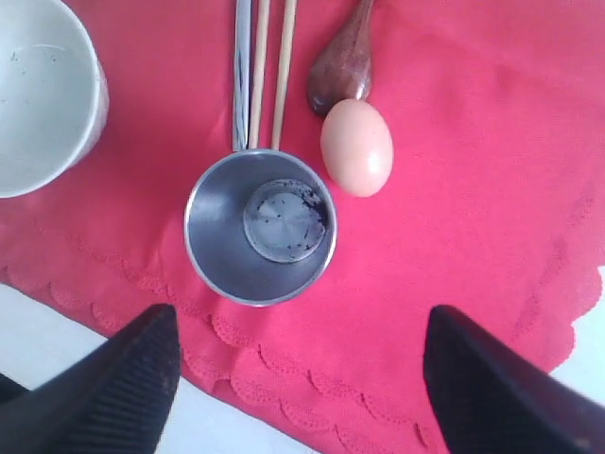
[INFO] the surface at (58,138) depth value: 12.7 inches.
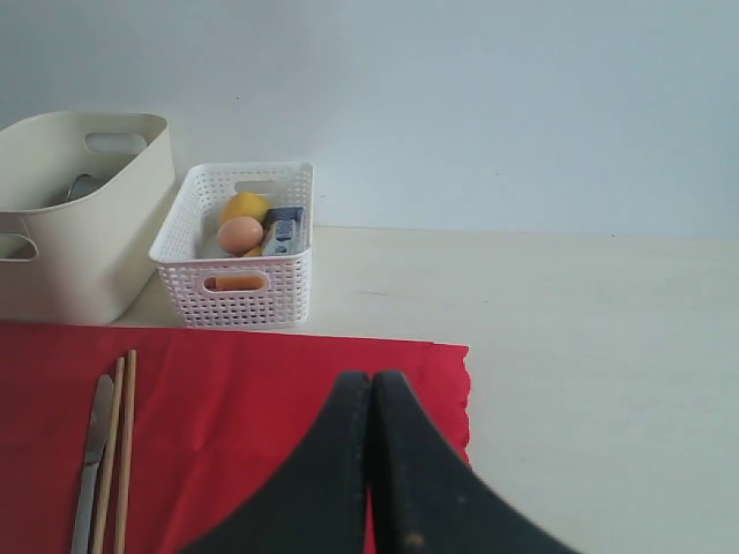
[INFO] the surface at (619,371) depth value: 20.0 inches.
